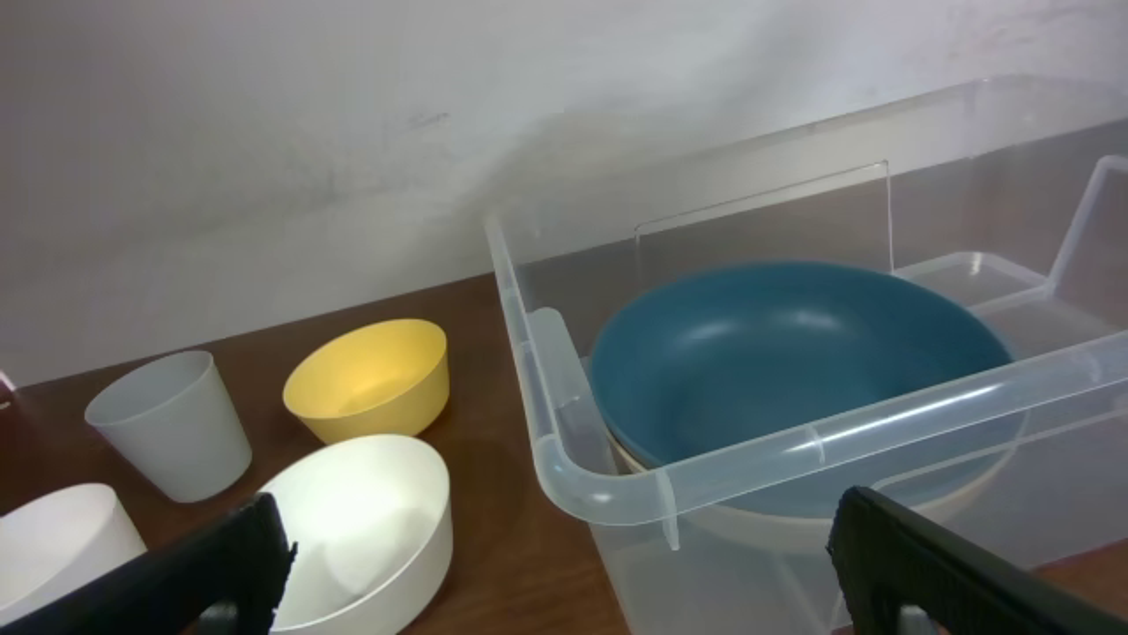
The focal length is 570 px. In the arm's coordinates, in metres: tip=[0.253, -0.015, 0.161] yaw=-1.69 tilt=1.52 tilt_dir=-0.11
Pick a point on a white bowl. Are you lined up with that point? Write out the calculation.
White bowl: pixel (362, 494)
Spot straight below the gripper: below the image
Offset right in the image ≈ -0.153 m
Offset up in the image ≈ 0.179 m
Image right, in the arm's axes = (cos(yaw), sin(yaw)) = (cos(-1.69), sin(-1.69)) = (-0.119, -0.993)
Image up, in the arm's axes = (-sin(yaw), cos(yaw)) = (0.993, -0.119)
Move = offset right · image right + offset up · image up = -0.153 · (-0.119, -0.993) + 0.179 · (0.993, -0.119) = (0.196, 0.131) m
New position = tip + move = (0.253, -0.015) + (0.196, 0.131) = (0.449, 0.116) m
Distance to move = √(0.196² + 0.131²) = 0.236 m
Lined up (within 0.02 m)? 0.236 ≥ 0.02, so no
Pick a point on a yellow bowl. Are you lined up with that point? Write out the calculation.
Yellow bowl: pixel (371, 385)
Spot straight below the gripper: below the image
Offset right in the image ≈ -0.186 m
Offset up in the image ≈ 0.298 m
Image right, in the arm's axes = (cos(yaw), sin(yaw)) = (cos(-1.69), sin(-1.69)) = (-0.119, -0.993)
Image up, in the arm's axes = (-sin(yaw), cos(yaw)) = (0.993, -0.119)
Move = offset right · image right + offset up · image up = -0.186 · (-0.119, -0.993) + 0.298 · (0.993, -0.119) = (0.318, 0.149) m
New position = tip + move = (0.253, -0.015) + (0.318, 0.149) = (0.571, 0.134) m
Distance to move = √(0.318² + 0.149²) = 0.351 m
Lined up (within 0.02 m)? 0.351 ≥ 0.02, so no
